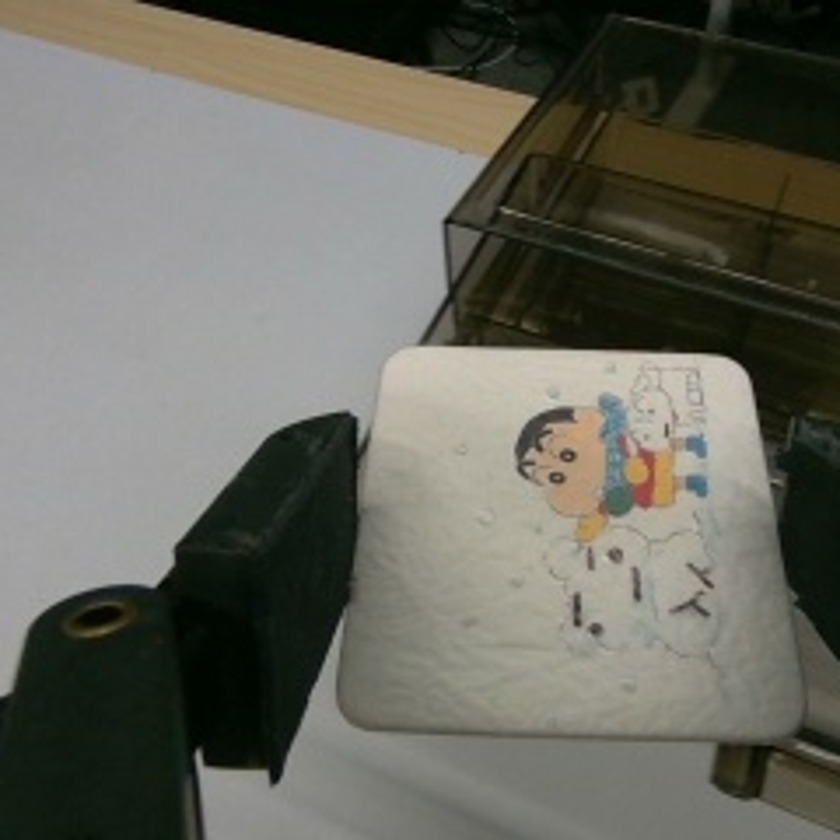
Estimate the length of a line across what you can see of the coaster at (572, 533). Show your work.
Physical size ≈ 4.7 cm
Edge pixels: (569, 734), (581, 353)
Size in the image = √((581 − 569)² + (734 − 353)²) = 381 px
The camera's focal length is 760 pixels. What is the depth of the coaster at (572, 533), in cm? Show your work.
Depth = focal length × physical size / size in the image = 760 × 4.7 / 381 = 9.4 cm
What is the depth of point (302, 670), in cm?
7.4
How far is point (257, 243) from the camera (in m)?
0.351
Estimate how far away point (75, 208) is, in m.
0.365
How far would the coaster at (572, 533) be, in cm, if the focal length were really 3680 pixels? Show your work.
Depth = focal length × physical size / size in the image = 3680 × 4.7 / 381 = 45.4 cm
